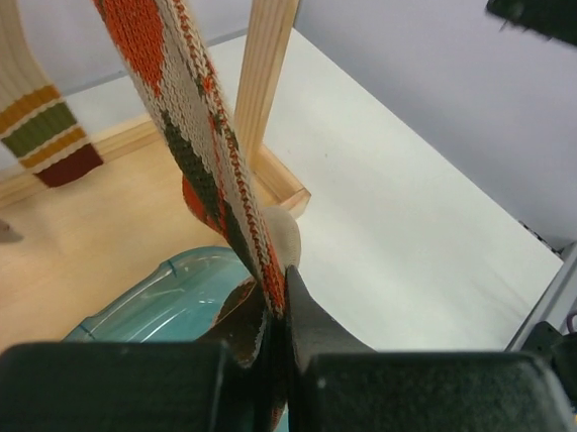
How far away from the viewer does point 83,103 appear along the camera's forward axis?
602mm

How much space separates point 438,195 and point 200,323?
1.457 ft

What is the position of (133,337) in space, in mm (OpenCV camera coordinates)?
(-173, 136, 436)

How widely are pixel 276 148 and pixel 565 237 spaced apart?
539 mm

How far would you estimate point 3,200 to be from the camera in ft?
1.55

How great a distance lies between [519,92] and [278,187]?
0.43m

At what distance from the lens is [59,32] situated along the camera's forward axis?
21.76 inches

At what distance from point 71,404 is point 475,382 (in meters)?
0.03

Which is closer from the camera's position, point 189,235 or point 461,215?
point 189,235

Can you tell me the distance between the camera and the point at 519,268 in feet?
2.07

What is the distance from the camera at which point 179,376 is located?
0.03m

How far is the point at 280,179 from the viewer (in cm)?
55.5

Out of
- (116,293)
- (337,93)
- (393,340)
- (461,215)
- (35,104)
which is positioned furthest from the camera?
(337,93)

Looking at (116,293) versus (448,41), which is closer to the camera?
(116,293)

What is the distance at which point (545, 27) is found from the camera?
0.12 metres

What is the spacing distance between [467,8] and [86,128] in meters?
0.62

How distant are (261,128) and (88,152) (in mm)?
218

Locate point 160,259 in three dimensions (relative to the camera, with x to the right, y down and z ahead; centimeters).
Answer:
(-16.1, 5.5, 49.2)

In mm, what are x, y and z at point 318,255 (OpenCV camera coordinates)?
(42, 56, 555)

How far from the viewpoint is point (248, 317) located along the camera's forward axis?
0.315 feet

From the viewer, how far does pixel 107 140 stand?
1.721ft

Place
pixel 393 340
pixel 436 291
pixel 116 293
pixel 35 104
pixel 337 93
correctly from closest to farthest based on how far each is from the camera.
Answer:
pixel 35 104
pixel 116 293
pixel 393 340
pixel 436 291
pixel 337 93

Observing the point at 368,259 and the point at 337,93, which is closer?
the point at 368,259
